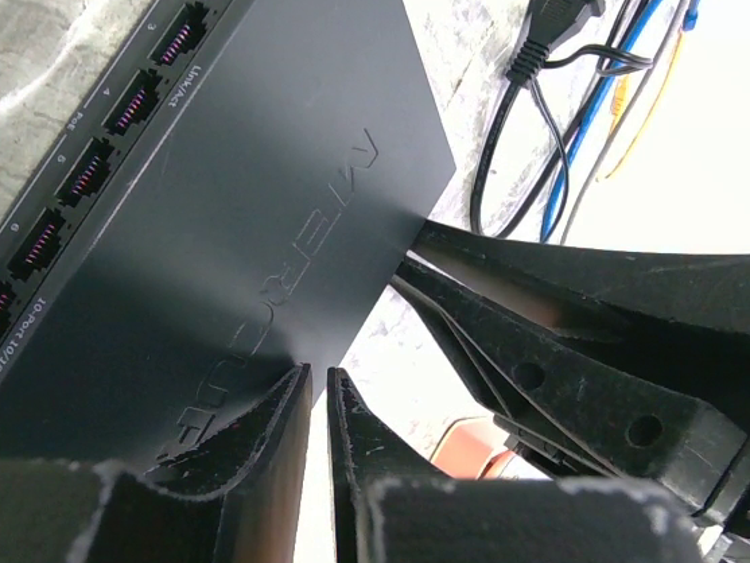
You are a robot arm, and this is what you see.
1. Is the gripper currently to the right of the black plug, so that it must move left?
No
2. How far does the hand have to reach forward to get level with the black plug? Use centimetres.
15.1 centimetres
